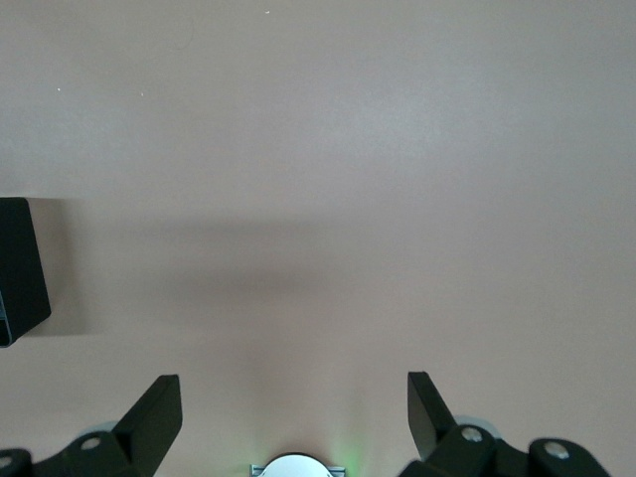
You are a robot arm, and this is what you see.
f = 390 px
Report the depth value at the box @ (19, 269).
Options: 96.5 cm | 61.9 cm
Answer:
61.9 cm
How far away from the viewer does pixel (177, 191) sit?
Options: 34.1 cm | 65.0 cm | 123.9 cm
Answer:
65.0 cm
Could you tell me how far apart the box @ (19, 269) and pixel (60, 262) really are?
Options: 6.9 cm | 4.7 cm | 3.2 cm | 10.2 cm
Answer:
6.9 cm
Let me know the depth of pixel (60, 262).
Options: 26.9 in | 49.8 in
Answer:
26.9 in
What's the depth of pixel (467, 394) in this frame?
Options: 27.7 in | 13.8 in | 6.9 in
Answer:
27.7 in
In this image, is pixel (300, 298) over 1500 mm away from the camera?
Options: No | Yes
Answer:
No
